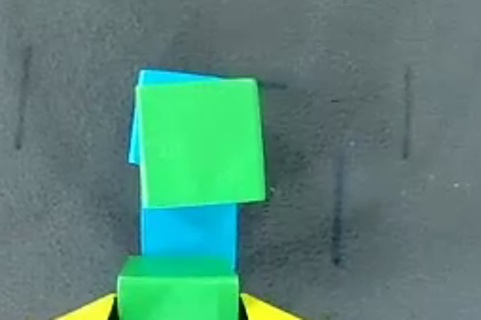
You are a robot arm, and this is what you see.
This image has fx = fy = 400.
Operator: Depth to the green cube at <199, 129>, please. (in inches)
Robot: 3.7
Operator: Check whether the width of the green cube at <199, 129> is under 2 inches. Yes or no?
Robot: Yes
